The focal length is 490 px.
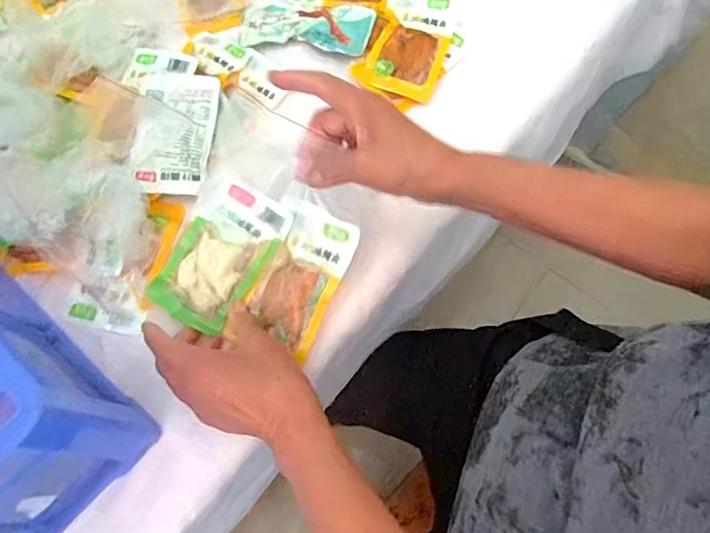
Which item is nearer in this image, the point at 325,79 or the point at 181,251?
the point at 325,79

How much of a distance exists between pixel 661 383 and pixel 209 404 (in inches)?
11.74

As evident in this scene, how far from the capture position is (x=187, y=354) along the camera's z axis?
14.98 inches

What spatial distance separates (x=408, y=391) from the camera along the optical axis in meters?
0.626

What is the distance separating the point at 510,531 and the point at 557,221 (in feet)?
0.710

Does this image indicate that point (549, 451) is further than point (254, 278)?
No

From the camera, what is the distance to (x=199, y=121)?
0.520 meters

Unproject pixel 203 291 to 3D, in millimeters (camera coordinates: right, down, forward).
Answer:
(-140, 23, 449)

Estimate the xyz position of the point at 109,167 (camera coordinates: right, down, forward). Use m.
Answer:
(-0.217, -0.087, 0.430)

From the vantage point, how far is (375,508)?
0.321 metres

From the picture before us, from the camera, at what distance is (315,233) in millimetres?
450

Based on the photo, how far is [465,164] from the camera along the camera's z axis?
361mm

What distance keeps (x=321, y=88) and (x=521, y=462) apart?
0.316 m

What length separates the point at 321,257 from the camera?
1.465ft

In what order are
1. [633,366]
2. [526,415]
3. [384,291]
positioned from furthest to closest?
1. [384,291]
2. [526,415]
3. [633,366]

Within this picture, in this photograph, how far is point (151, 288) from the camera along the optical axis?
44.2 cm

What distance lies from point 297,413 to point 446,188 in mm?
200

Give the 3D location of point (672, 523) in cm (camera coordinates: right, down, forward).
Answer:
(14.3, 11.5, 21.9)

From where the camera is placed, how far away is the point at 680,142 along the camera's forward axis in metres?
1.156

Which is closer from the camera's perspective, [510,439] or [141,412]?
[510,439]

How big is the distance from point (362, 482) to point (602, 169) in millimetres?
1268

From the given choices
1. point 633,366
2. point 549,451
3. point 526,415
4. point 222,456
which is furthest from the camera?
point 222,456

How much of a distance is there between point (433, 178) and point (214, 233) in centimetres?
21.4
